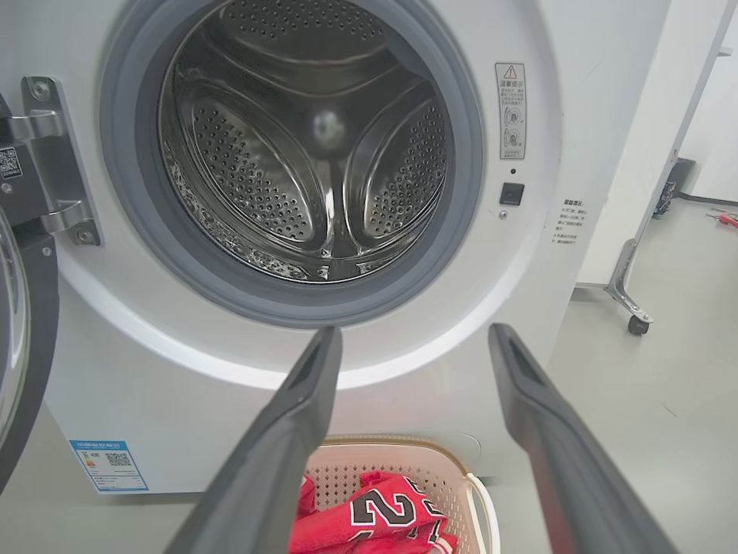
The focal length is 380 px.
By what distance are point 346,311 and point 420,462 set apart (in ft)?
0.769

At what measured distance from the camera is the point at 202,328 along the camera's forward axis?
0.420 m

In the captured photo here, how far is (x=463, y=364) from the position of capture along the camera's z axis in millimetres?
462

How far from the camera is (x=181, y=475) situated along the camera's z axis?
508 mm

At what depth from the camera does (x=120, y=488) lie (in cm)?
51.8

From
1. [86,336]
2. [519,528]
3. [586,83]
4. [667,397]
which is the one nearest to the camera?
[586,83]

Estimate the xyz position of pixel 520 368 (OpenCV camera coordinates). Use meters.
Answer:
(0.035, 0.021, 0.082)

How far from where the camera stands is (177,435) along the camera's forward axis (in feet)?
1.546

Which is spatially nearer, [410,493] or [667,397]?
[410,493]

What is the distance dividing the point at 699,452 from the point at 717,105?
2.870 m

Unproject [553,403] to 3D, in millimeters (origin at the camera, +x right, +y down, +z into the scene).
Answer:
(36, 25, 69)

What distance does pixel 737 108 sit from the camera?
230.7cm

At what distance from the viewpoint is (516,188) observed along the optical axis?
36.2 cm

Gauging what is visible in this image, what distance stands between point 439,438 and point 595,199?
0.385m

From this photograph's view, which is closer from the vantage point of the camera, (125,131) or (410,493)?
(125,131)

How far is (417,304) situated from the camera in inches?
16.66

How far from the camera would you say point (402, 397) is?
1.570ft

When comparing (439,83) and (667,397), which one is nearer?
(439,83)

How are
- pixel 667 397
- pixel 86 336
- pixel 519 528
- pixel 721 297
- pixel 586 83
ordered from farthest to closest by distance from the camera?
pixel 721 297, pixel 667 397, pixel 519 528, pixel 86 336, pixel 586 83

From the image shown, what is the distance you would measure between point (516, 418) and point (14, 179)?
1.224 feet

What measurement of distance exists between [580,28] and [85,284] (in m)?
0.495

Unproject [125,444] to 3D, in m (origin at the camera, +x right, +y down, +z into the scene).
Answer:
(-0.298, 0.206, 0.475)

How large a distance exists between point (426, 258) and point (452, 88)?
0.531 feet
